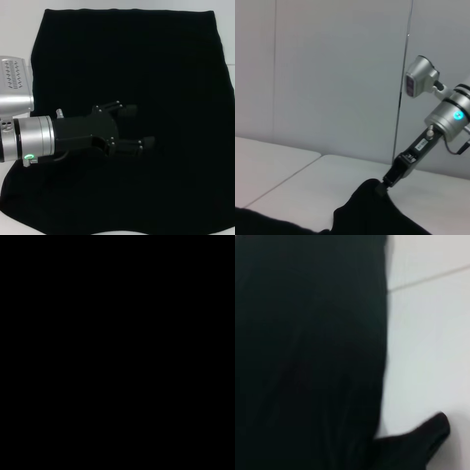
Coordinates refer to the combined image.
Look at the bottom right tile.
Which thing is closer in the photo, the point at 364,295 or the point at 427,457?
the point at 427,457

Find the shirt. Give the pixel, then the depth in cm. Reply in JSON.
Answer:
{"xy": [283, 357], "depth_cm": 37.5}

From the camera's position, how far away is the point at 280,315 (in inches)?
16.60

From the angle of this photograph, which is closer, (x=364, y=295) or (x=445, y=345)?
(x=445, y=345)

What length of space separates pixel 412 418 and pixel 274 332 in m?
0.225

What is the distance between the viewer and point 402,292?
0.346 meters

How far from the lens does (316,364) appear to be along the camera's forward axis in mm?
346

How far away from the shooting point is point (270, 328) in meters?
0.417

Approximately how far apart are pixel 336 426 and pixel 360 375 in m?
0.056

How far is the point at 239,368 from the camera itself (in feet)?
1.322

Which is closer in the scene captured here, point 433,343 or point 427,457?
point 427,457

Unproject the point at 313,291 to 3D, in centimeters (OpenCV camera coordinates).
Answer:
(-5.3, -8.2, 41.6)

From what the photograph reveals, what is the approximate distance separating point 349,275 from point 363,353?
0.126m

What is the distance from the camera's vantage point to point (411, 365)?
0.961 ft

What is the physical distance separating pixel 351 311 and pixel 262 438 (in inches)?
6.73

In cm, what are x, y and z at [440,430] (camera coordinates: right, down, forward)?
(6.8, 6.1, 24.4)

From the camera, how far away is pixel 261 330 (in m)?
0.424

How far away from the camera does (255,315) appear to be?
44.9 cm
